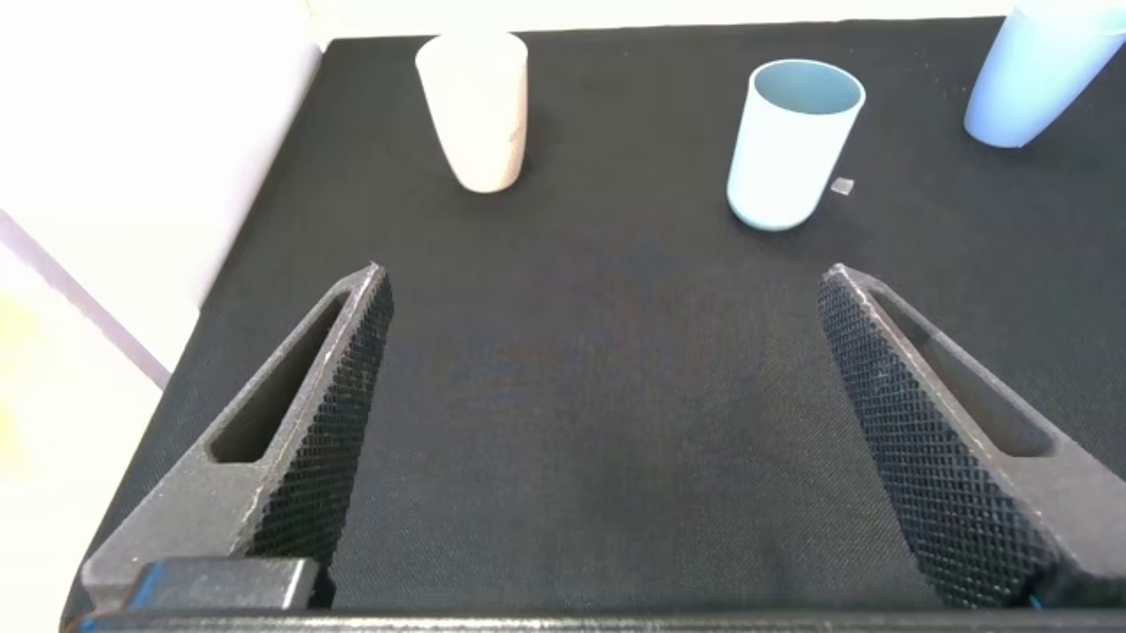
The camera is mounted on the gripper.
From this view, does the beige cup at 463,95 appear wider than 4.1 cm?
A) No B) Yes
B) Yes

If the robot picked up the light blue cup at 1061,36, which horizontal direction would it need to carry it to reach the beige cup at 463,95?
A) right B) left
B) left

